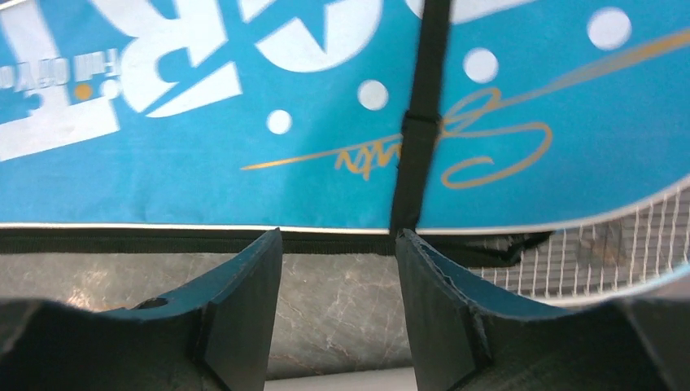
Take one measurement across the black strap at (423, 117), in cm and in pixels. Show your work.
True size ≈ 2.1 cm
Edge pixels: (405, 115), (439, 119)
Size in pixels = sqrt((439 - 405)^2 + (119 - 115)^2) = 34 px
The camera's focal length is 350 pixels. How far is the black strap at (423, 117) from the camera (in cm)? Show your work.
Depth = focal length * true size / size in pixels = 350 * 2.1 / 34 = 21.6 cm
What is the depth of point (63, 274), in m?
0.279
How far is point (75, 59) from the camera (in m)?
0.235
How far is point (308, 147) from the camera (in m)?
0.227
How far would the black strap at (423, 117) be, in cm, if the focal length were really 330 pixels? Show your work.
Depth = focal length * true size / size in pixels = 330 * 2.1 / 34 = 20.4 cm
